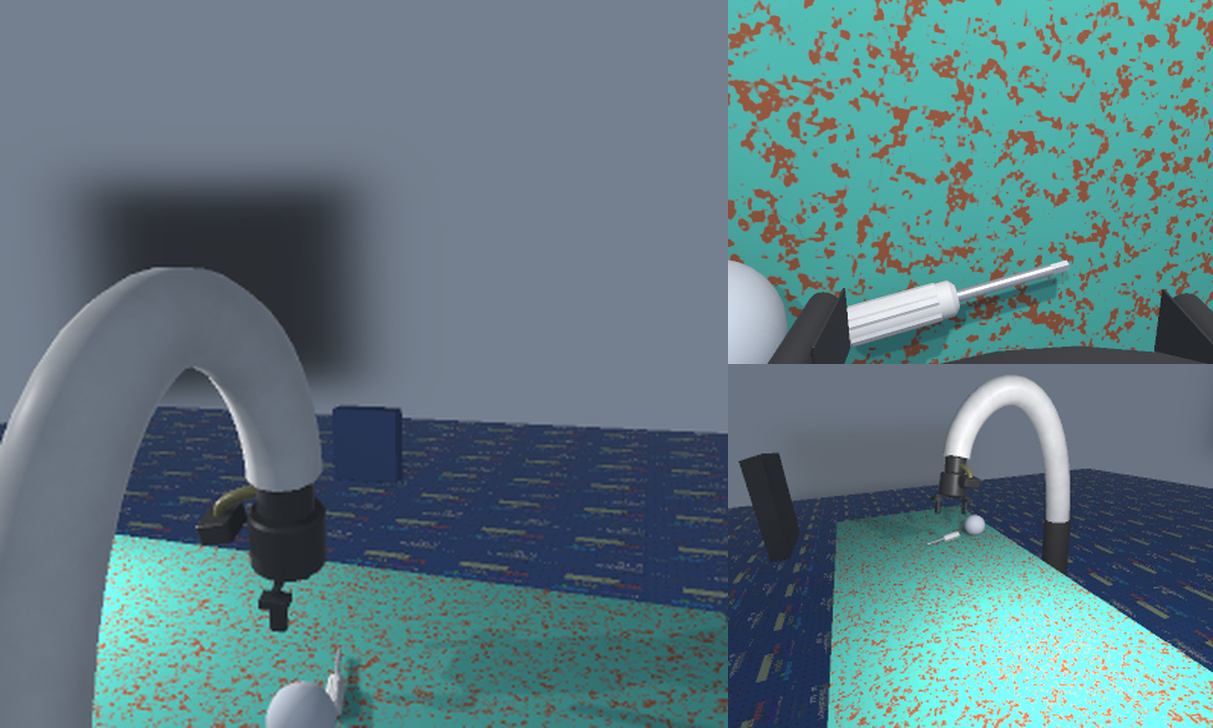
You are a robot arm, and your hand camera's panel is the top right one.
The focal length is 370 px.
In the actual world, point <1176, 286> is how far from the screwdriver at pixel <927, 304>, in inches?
~6.3 in

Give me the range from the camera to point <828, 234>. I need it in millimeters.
~183 mm

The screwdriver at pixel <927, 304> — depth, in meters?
~0.185 m

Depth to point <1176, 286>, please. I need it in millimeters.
~243 mm

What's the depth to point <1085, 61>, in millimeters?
~194 mm

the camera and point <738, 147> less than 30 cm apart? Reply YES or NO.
YES

